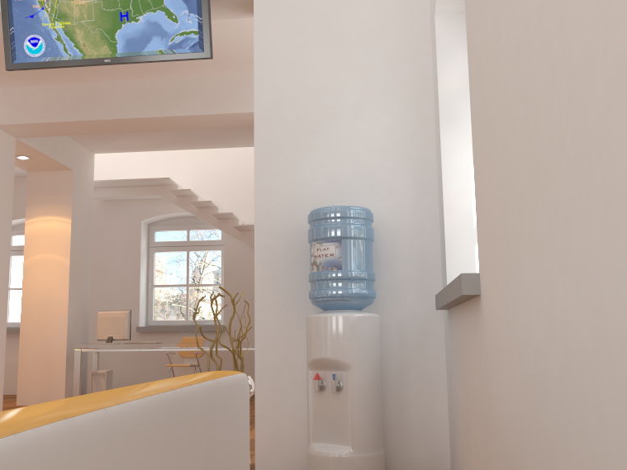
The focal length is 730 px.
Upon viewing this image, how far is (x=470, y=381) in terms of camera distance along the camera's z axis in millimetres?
3136

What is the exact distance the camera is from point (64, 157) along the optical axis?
9.14m

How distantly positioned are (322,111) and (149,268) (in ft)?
24.5

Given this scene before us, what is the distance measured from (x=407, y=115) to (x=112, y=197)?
23.4 ft

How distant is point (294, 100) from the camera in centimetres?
460

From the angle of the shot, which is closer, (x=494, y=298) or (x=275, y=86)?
(x=494, y=298)

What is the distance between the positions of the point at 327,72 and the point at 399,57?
46 cm

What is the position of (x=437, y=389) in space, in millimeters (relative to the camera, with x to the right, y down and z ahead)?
(712, 889, 4273)

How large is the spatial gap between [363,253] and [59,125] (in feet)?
15.2

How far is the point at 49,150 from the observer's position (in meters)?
8.71

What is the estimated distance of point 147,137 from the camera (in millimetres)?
9407

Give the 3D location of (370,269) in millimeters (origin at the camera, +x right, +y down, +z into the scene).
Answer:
(314, 191, 4077)

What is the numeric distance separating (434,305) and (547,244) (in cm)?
273

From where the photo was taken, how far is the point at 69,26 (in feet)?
15.3

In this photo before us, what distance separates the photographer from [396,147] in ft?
14.8

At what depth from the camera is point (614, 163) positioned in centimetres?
117

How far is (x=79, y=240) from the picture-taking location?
9.57m

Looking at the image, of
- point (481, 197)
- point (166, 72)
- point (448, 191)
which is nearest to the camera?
point (481, 197)

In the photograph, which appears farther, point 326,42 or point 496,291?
point 326,42

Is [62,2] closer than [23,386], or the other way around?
[62,2]

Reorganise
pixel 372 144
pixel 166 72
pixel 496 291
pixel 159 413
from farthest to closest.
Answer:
1. pixel 166 72
2. pixel 372 144
3. pixel 496 291
4. pixel 159 413

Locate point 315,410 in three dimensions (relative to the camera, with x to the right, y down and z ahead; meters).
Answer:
(0.01, 0.95, 3.98)

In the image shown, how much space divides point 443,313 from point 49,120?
4.87 m
